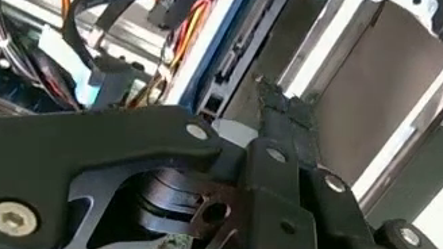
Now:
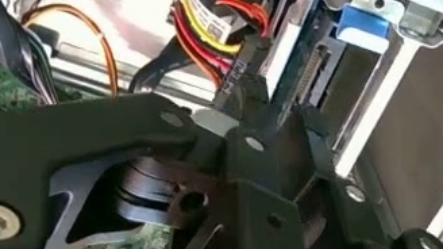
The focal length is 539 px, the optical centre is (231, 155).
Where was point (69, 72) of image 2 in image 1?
[23, 10]
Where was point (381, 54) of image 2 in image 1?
[326, 1]
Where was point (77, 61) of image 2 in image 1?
[34, 1]
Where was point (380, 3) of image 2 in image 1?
out of view
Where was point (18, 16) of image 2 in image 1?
out of view
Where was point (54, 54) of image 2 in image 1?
out of view
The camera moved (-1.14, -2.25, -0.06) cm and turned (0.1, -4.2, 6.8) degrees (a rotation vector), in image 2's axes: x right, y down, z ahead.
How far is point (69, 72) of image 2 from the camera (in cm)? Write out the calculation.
Same point in image 1: (23, 10)
Lens distortion: small
With the camera's turn undone = (23, 10) rotated by (-0.1, 4.2, -6.8) degrees = (52, 37)
Disparity in y = 37 - 72 = -35 px
Pixels from centre = 37 - 155 = -118 px
Depth = (focal length * move down - pixels from centre * move ahead) / disparity = (539 * (-2.25) - (-118) * (-0.06)) / (-35) = (-1212.75 - 7.08) / (-35) = -1219.83 / (-35) = 34.9 cm
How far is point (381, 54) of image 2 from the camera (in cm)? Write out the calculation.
Same point in image 1: (326, 1)
Lens distortion: small
With the camera's turn undone = (326, 1) rotated by (-0.1, 4.2, -6.8) degrees = (348, -13)
Disparity in y = -13 - 54 = -67 px
Pixels from centre = -13 - 155 = -168 px
Depth = (focal length * move down - pixels from centre * move ahead) / disparity = (539 * (-2.25) - (-168) * (-0.06)) / (-67) = (-1212.75 - 10.08) / (-67) = -1222.83 / (-67) = 18.3 cm
